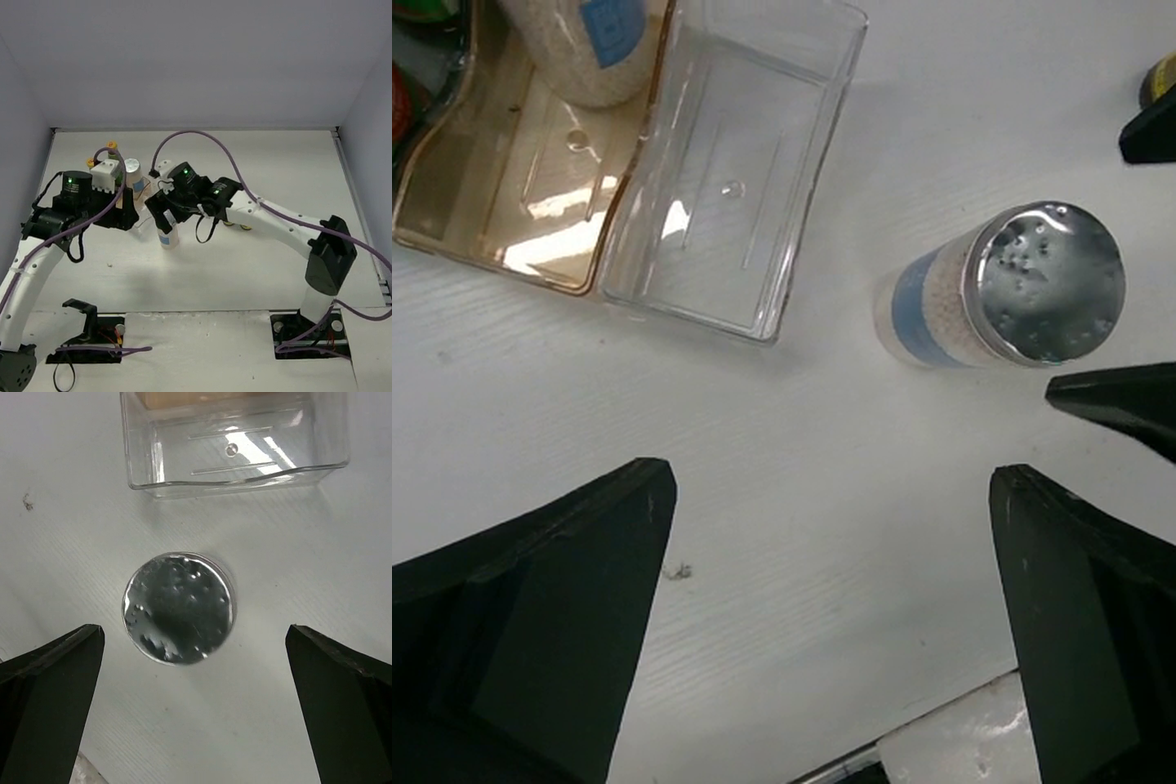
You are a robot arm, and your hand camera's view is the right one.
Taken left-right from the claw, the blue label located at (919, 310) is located 3.2 centimeters right.
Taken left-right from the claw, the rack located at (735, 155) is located 5.8 centimeters left.
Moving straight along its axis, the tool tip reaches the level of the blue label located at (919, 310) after 11.7 centimeters.
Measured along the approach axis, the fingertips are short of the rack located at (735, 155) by 23.4 centimeters.
